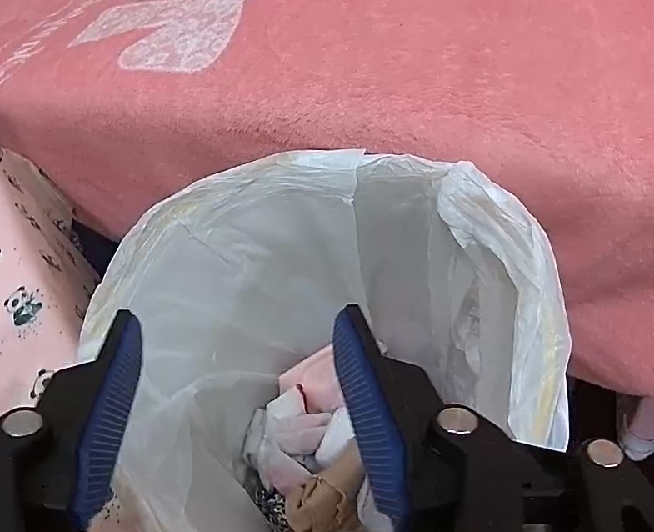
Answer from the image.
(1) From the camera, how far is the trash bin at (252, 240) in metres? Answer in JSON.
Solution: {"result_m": 0.356}
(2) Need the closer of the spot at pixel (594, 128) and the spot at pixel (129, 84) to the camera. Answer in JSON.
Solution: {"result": "spot at pixel (594, 128)"}
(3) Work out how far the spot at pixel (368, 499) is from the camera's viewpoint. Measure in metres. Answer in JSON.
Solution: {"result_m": 0.341}
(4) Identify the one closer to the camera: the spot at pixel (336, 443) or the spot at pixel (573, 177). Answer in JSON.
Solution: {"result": "spot at pixel (573, 177)"}
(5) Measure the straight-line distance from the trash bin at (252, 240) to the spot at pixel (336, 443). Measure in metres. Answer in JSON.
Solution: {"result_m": 0.169}
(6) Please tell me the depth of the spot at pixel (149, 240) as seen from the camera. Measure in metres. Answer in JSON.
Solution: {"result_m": 0.297}
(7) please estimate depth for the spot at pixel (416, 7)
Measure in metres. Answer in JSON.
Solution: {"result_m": 0.363}
